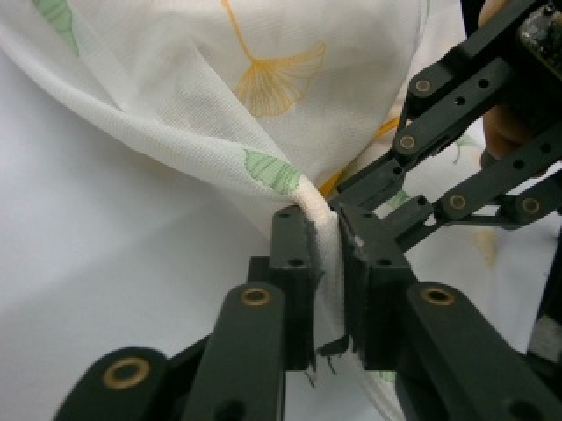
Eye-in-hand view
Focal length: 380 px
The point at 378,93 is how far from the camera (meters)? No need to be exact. 0.19 m
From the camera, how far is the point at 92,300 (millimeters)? 136 mm
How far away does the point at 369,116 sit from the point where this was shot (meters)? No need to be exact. 0.19 m
